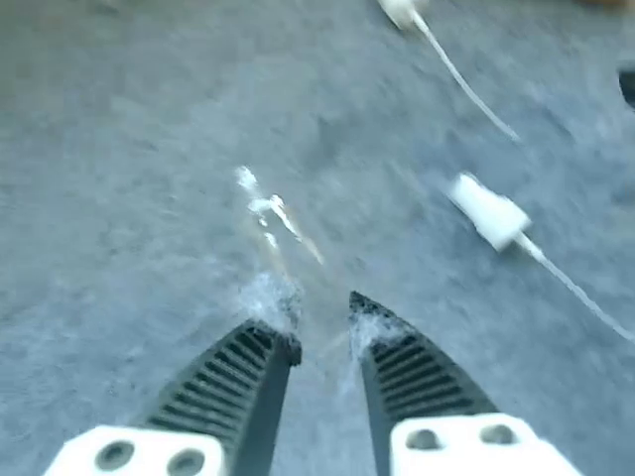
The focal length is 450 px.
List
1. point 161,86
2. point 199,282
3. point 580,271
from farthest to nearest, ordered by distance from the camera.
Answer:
point 161,86 → point 199,282 → point 580,271

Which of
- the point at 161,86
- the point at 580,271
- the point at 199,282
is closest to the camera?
the point at 580,271

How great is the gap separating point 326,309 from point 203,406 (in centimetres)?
15.7

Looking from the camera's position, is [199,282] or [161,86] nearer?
[199,282]

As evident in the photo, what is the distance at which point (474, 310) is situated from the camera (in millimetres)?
233

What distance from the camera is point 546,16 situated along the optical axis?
0.869 feet

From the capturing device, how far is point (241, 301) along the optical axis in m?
0.256

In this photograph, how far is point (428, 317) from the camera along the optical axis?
236 millimetres

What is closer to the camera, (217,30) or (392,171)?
(392,171)

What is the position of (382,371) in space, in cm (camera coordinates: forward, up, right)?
(10.2, -3.1, 1.5)

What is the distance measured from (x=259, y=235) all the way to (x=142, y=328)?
87mm

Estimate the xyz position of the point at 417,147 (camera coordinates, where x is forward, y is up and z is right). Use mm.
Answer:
(259, 52, 58)

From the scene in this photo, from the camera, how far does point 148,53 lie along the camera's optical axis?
311mm

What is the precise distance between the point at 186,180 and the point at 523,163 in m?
0.198

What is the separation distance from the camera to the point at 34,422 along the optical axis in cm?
26.3

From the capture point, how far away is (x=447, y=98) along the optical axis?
10.35 inches

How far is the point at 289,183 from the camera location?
26.7 cm

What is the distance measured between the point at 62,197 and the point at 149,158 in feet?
0.210

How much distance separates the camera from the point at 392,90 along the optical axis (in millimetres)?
271

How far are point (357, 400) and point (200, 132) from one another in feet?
0.614

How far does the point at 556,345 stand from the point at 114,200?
0.875 feet

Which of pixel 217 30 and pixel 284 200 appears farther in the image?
pixel 217 30

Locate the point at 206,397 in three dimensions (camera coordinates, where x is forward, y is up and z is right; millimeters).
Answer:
(94, -33, -23)
